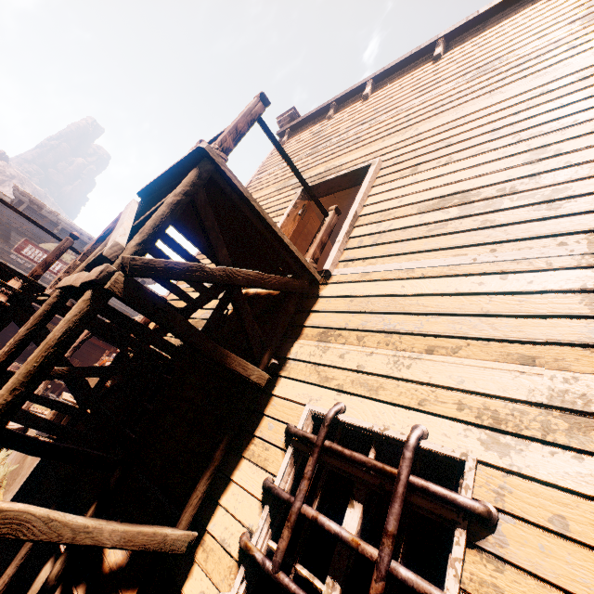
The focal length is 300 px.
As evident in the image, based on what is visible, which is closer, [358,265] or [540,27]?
[358,265]

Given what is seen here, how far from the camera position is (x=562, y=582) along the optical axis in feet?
4.54

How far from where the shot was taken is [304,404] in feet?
9.34

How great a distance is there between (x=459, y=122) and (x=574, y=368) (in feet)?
12.5

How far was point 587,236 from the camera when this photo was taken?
2262mm

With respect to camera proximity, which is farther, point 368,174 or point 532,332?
point 368,174

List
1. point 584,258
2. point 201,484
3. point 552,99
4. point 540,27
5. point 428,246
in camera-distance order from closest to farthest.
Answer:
point 584,258, point 201,484, point 428,246, point 552,99, point 540,27

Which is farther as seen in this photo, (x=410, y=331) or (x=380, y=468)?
(x=410, y=331)

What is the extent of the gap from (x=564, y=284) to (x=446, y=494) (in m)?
1.68

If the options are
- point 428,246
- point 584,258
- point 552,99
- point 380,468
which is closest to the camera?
point 380,468

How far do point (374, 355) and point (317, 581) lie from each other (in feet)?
5.44

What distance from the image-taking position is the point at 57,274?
17.8m

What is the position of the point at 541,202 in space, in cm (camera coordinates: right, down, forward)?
(219, -84, 266)

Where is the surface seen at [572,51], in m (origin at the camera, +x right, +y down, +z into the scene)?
(3.42, -3.05, 3.69)

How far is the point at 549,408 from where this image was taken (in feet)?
5.89

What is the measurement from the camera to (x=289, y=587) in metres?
1.92

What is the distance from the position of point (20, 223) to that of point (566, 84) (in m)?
23.4

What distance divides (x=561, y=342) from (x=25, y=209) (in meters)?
23.8

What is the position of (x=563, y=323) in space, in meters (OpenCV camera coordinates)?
(1.81, 0.18, 2.01)

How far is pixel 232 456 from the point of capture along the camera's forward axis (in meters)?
3.01

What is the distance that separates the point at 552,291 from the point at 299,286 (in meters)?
2.26

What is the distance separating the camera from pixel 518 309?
2.23 metres

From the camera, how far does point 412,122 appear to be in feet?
16.5
